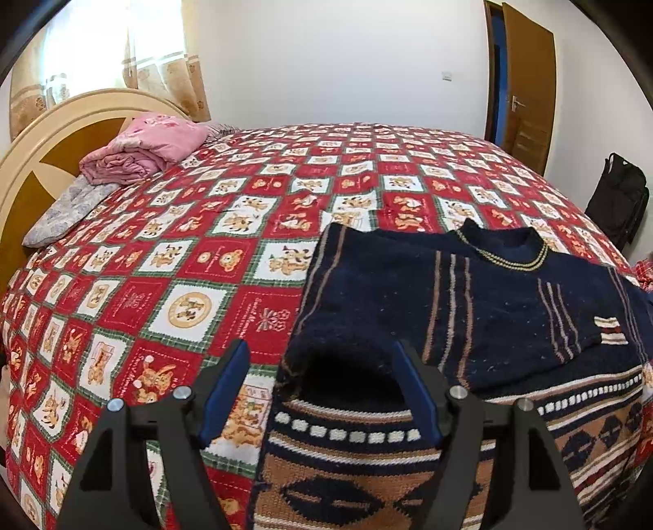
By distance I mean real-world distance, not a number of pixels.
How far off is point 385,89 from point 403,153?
1.48 meters

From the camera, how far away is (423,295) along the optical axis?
8.25 inches

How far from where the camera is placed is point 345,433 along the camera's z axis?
0.14m

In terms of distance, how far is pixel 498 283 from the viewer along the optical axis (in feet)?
0.70

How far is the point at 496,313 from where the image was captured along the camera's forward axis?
18.2cm

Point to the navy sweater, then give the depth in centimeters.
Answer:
(469,302), 20.0 centimeters

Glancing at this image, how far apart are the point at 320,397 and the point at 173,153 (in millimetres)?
981

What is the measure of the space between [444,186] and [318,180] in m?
0.26

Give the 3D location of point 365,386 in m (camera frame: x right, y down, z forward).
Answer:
(0.032, 0.076, 0.160)

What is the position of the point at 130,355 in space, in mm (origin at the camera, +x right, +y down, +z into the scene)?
(-192, 80, 189)

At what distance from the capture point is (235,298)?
0.813ft

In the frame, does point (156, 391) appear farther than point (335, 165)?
No

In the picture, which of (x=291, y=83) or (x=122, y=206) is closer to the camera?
(x=122, y=206)

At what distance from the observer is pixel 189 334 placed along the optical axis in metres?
0.21

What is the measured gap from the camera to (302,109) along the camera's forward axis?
162.6cm

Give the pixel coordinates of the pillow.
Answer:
(61, 212)

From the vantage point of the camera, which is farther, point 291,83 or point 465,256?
point 291,83

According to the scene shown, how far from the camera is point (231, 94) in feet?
4.90

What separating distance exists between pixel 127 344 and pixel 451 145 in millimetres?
1026
